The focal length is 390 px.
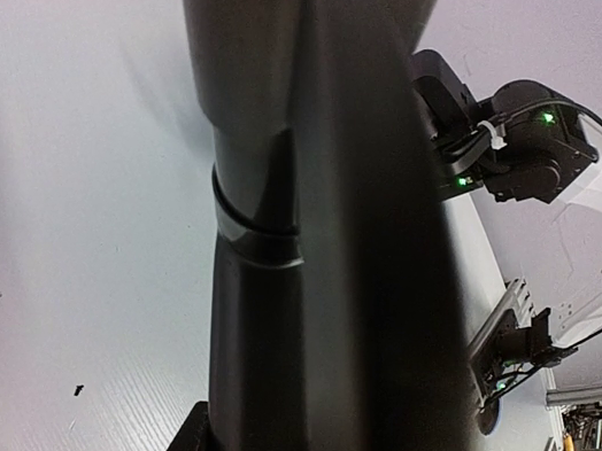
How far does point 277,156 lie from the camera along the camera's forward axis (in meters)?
0.06

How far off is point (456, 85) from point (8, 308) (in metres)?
0.37

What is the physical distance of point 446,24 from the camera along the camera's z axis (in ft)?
2.27

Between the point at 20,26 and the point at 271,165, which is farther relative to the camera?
the point at 20,26

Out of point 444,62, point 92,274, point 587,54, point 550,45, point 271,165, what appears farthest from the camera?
point 550,45

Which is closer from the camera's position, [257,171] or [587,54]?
[257,171]

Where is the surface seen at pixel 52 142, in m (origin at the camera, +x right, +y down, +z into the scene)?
(-0.222, -0.074, 0.296)

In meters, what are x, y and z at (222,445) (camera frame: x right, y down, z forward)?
(-0.016, 0.047, 0.072)

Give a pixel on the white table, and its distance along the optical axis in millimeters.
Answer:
(53, 178), 289 millimeters

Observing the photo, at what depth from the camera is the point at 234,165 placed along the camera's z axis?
0.06 meters

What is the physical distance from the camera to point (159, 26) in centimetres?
40.5

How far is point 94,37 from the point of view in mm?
349

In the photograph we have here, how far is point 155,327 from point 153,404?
0.220 feet

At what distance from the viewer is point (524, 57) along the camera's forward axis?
0.61 m

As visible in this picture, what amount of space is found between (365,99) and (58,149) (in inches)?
13.55

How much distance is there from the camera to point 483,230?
28.99 inches

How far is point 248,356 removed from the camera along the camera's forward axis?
7.7cm

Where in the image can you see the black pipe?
(306,235)

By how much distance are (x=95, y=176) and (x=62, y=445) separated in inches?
9.19
